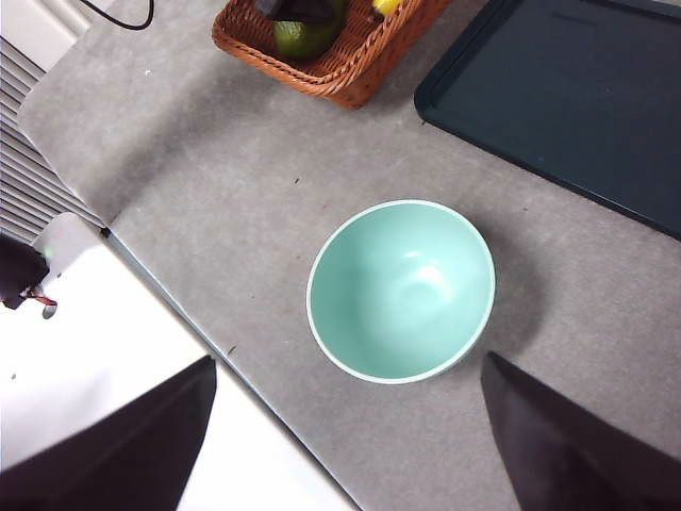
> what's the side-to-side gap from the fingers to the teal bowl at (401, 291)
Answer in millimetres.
38 millimeters right
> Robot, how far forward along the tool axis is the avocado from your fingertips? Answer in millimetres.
about 390 millimeters
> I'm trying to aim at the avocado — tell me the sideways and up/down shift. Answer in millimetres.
42 millimeters left / 99 millimeters up
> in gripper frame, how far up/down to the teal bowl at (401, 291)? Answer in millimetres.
79 millimeters down
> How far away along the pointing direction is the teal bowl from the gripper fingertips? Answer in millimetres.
about 211 millimeters
